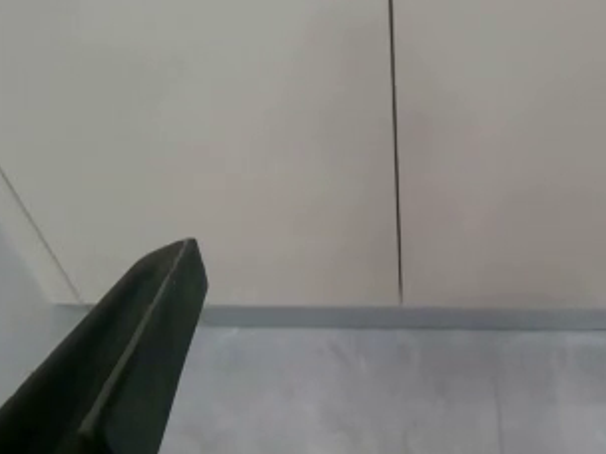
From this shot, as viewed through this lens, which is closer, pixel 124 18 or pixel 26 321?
pixel 124 18

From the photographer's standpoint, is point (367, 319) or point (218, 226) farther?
point (367, 319)

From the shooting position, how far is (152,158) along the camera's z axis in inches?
25.03

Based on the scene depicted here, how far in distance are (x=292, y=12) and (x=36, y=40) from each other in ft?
0.671

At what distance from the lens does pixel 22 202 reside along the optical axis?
2.260 feet

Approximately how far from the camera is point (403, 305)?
75.3cm

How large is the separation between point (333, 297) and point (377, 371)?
0.128 meters

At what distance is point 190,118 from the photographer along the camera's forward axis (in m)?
0.599

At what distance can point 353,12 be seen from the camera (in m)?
0.515

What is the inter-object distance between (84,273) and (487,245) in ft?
1.437

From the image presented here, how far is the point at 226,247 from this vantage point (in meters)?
0.709

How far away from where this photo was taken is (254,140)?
60.9 cm

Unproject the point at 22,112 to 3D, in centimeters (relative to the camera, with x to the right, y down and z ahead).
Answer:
(-23.7, -9.7, 61.4)

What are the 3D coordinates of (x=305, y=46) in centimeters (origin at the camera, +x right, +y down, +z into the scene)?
(0.4, -14.2, 53.9)

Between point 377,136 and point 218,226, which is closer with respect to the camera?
point 377,136

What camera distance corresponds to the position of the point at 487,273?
0.701 metres

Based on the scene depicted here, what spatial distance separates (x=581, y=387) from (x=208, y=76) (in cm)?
56.0
